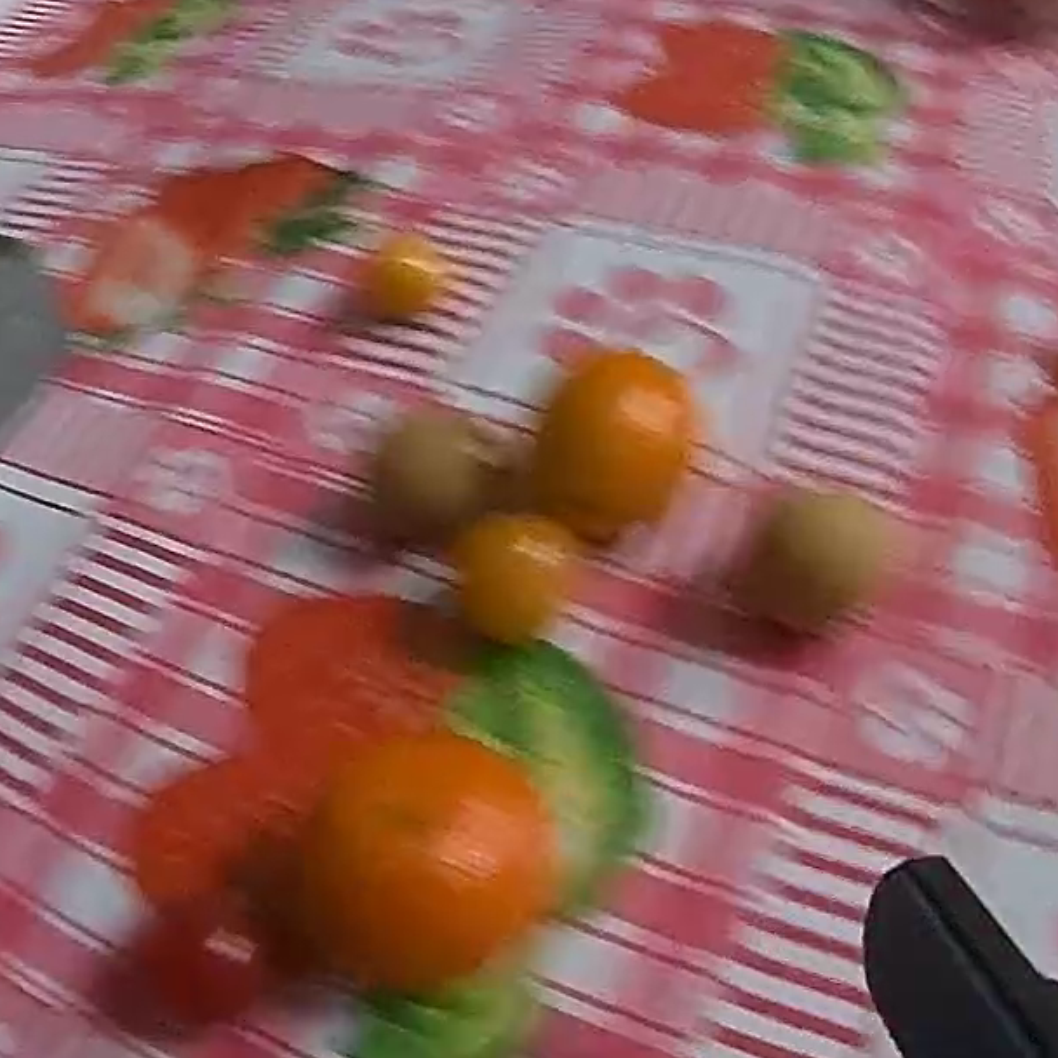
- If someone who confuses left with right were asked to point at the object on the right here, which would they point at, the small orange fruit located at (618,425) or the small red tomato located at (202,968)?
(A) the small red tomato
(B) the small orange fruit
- (A) the small red tomato
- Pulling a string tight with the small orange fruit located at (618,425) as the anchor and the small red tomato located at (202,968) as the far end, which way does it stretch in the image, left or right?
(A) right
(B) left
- (B) left
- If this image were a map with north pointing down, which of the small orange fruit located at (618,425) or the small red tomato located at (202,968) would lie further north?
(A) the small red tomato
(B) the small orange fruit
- (A) the small red tomato
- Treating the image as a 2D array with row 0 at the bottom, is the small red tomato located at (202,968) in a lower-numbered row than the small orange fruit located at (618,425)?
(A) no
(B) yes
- (B) yes
